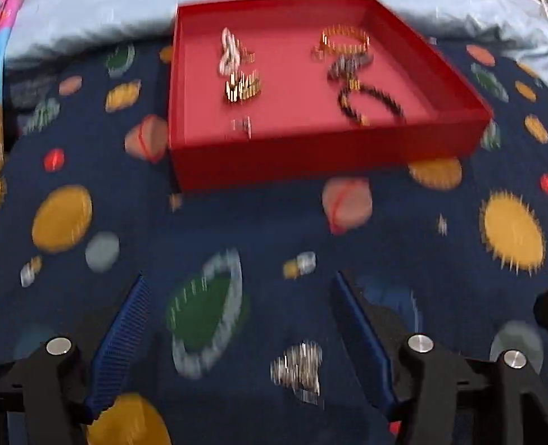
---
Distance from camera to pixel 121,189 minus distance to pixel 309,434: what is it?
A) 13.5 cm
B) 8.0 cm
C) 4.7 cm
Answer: B
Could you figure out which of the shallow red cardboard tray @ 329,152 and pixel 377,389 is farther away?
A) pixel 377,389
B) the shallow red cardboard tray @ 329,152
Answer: B
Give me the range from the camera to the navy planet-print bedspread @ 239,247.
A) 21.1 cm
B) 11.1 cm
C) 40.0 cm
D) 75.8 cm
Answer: A
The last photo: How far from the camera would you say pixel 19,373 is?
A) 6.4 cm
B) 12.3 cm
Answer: A
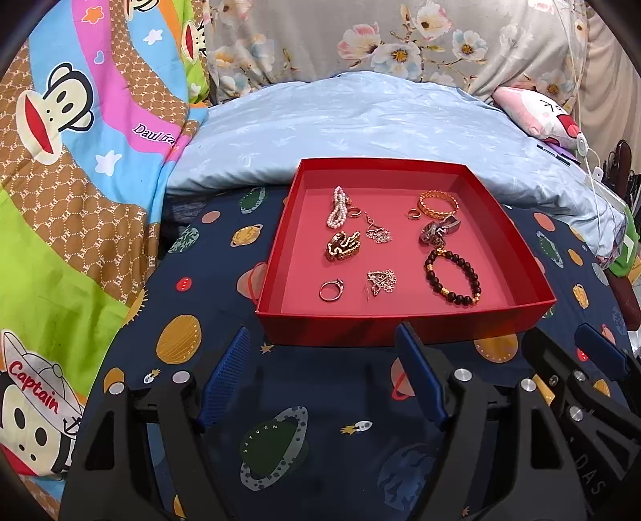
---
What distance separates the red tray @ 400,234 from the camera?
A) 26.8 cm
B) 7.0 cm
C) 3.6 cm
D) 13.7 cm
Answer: A
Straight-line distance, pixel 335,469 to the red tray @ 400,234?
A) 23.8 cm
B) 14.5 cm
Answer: A
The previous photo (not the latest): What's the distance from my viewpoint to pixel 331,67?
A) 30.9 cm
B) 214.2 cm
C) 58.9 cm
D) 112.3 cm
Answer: A
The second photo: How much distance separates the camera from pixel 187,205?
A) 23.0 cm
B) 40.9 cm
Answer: B
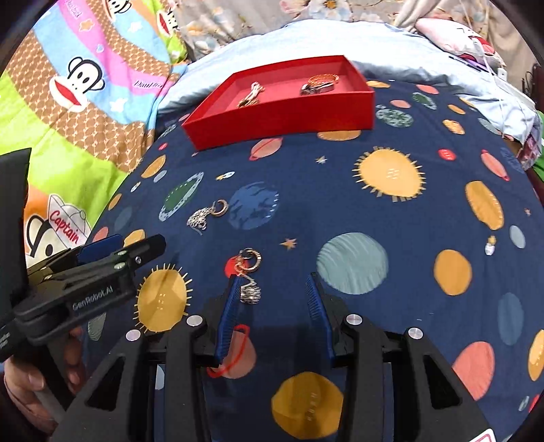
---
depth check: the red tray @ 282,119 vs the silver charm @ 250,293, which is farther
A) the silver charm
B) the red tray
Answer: B
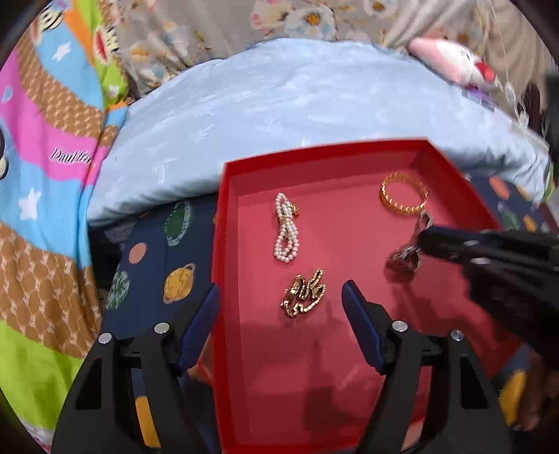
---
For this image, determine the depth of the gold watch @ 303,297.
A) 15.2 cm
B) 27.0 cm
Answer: A
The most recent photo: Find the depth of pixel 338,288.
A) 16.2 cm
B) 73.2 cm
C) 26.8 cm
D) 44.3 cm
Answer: A
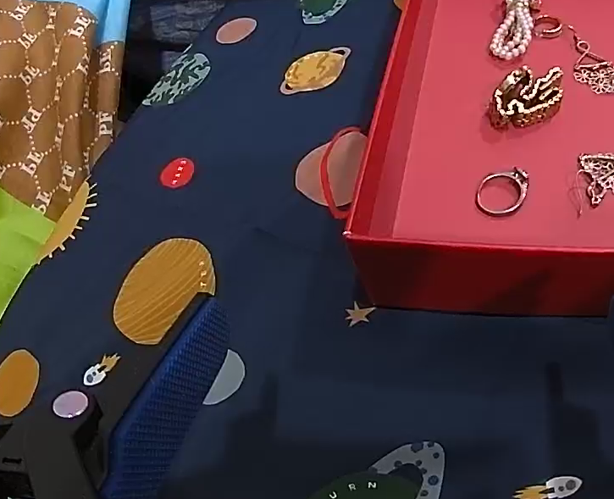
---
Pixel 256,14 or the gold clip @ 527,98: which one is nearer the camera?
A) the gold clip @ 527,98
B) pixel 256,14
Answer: A
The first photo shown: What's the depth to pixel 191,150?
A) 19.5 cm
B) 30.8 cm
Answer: A
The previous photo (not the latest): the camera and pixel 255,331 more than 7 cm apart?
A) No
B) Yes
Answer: B
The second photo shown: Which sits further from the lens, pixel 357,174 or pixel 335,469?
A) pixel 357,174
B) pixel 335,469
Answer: A
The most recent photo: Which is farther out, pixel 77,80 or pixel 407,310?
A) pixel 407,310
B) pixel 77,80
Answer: B
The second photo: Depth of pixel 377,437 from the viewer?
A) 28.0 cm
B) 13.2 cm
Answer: B
